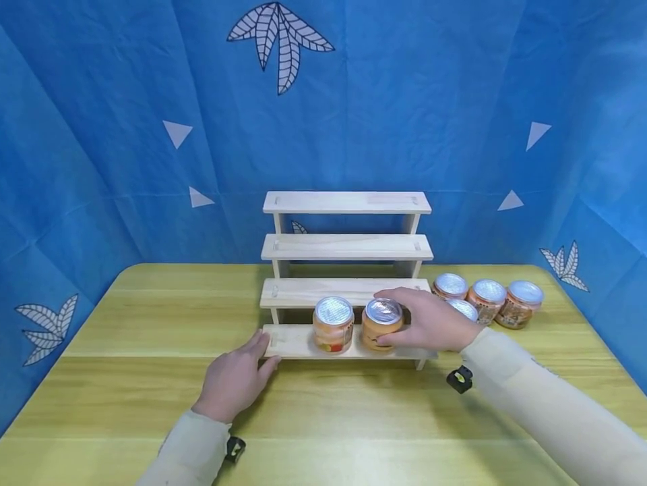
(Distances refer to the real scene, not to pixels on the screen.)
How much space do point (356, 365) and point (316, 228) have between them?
312 mm

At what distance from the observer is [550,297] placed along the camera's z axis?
27.59 inches

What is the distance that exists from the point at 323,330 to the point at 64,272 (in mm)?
510

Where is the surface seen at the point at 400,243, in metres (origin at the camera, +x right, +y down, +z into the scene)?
(0.140, 0.001, 0.589)

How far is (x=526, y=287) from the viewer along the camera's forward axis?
0.597 meters

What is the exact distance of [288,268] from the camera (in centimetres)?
76.8

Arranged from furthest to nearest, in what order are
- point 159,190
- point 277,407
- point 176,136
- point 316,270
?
point 316,270
point 159,190
point 176,136
point 277,407

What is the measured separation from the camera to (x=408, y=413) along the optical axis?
0.512 m

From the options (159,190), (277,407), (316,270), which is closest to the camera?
(277,407)

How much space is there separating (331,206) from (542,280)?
52.5cm

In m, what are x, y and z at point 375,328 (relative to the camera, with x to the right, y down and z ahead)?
(0.078, 0.143, 0.494)

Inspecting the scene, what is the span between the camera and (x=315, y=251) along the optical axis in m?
0.572

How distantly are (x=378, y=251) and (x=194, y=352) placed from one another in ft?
1.279

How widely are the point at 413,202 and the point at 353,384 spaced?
0.367m

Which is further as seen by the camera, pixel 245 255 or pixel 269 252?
pixel 245 255

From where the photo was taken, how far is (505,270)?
758 mm

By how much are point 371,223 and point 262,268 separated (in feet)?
0.927

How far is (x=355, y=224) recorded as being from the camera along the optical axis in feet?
2.307

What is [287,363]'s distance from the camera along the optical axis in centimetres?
59.2

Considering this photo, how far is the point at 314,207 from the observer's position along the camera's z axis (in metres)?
0.587

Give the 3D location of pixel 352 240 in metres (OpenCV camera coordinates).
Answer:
(0.054, -0.004, 0.597)

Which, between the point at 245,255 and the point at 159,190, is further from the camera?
the point at 245,255

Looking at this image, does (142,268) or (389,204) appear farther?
(142,268)
